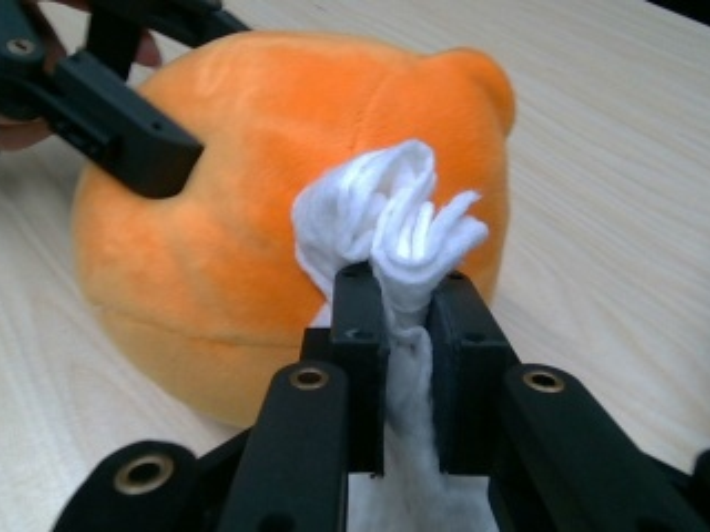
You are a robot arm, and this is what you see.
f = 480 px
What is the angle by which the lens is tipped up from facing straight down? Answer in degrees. 38
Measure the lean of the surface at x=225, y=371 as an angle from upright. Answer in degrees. 26
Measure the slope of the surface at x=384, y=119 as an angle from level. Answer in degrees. 36
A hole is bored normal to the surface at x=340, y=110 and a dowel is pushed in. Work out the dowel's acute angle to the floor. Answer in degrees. 51
